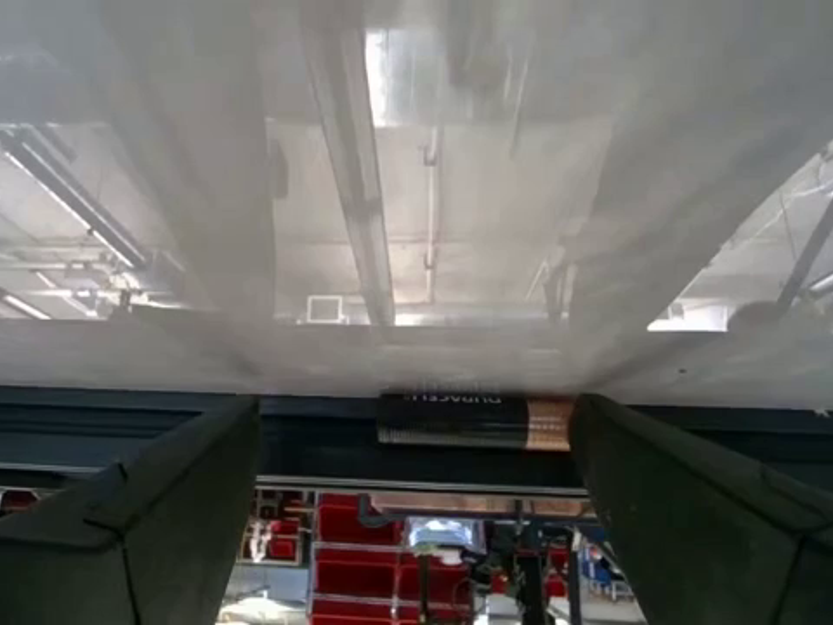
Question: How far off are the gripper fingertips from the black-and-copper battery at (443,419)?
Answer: About 0.3 in.

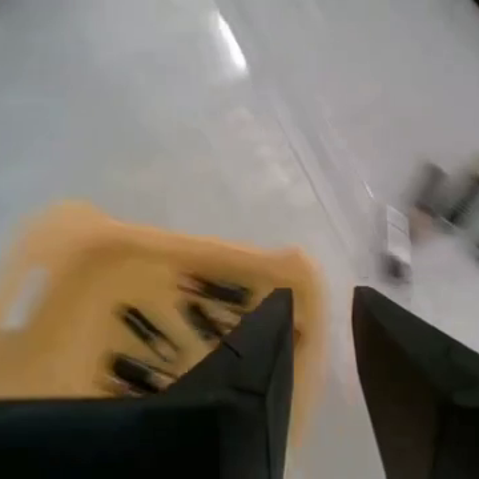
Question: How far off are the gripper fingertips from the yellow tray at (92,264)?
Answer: About 6.7 in.

